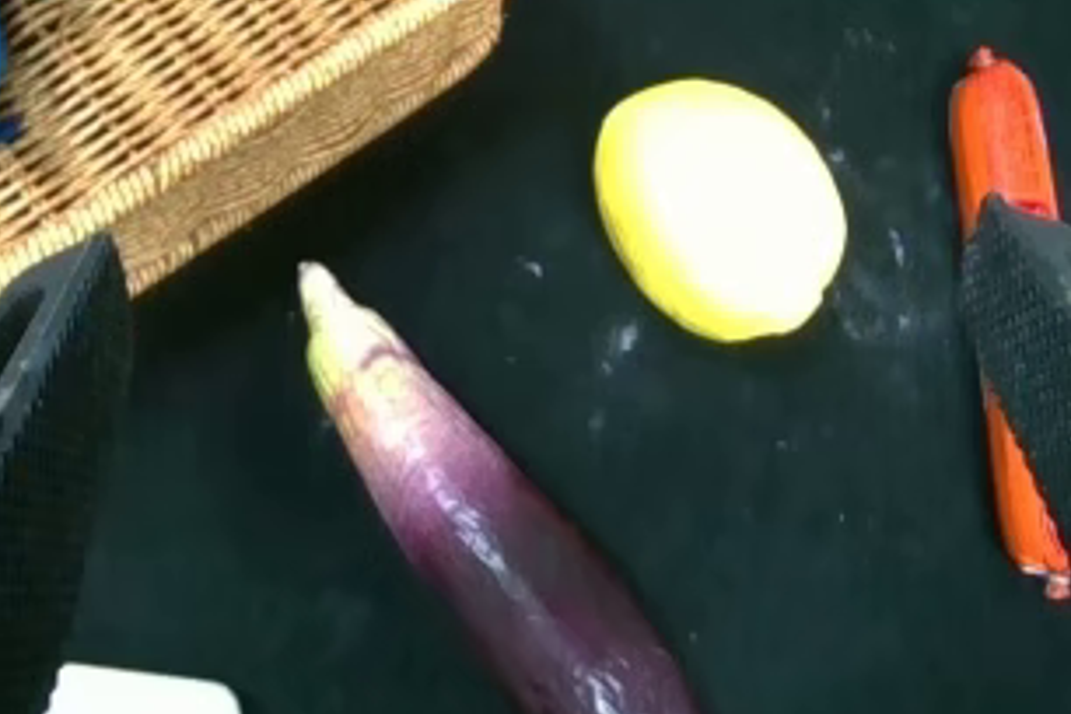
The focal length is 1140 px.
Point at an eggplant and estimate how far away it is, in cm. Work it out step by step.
Pixel: (502, 558)
Edge pixels: (429, 582), (538, 495)
Apparent size = √((538 - 429)² + (582 - 495)²) = 139 px
Real size ≈ 3.6 cm
Distance = focal length × real size / apparent size = 1140 × 3.6 / 139 = 29.5 cm
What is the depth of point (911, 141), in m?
0.39
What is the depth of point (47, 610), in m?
0.10
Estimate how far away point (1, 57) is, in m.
0.31
